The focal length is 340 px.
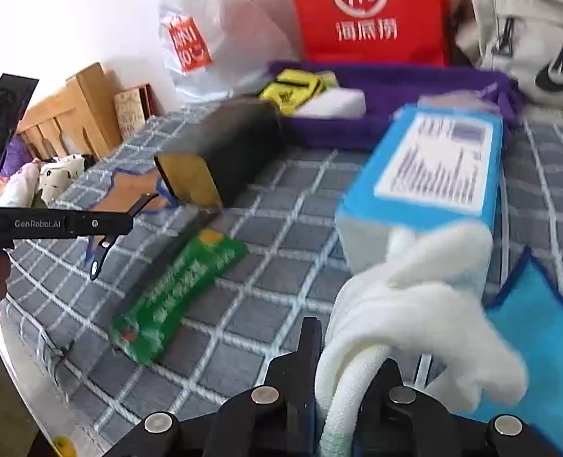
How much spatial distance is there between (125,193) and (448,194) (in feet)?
1.241

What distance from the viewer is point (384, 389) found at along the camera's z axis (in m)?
0.079

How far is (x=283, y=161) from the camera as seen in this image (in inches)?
14.24

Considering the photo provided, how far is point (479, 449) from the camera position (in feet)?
0.178

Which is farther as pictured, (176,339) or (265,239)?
(265,239)

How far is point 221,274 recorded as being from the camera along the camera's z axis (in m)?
0.258

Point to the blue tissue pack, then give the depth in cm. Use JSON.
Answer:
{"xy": [431, 179], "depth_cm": 18.9}

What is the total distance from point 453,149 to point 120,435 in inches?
11.30

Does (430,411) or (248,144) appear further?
(248,144)

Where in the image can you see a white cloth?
(431,313)

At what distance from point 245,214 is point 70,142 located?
1265 millimetres

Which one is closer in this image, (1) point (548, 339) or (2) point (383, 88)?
(1) point (548, 339)

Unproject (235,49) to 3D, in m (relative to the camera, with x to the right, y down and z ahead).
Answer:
(-0.081, -0.283, 0.491)

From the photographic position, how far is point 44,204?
0.947 metres

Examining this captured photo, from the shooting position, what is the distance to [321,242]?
25.6 cm

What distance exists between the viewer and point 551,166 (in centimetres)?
25.1

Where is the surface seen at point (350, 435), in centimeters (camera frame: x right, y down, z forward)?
(1.5, 5.0, 7.1)

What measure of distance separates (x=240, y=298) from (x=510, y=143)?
0.306m

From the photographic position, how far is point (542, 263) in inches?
7.20
